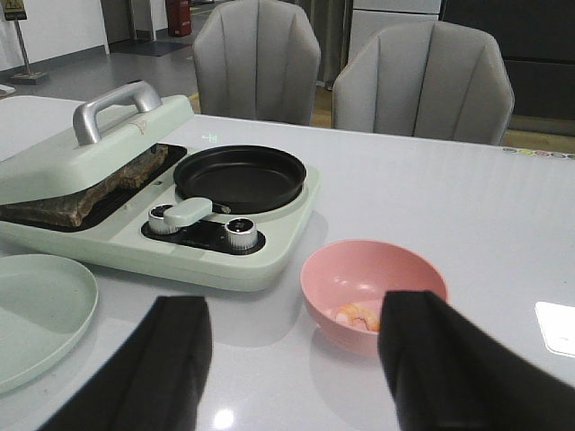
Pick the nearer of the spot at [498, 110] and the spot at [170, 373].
spot at [170, 373]
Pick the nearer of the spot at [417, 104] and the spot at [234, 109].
spot at [417, 104]
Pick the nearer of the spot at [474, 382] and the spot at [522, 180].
spot at [474, 382]
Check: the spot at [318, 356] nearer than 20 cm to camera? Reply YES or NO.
NO
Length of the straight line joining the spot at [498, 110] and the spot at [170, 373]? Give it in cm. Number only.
121.4
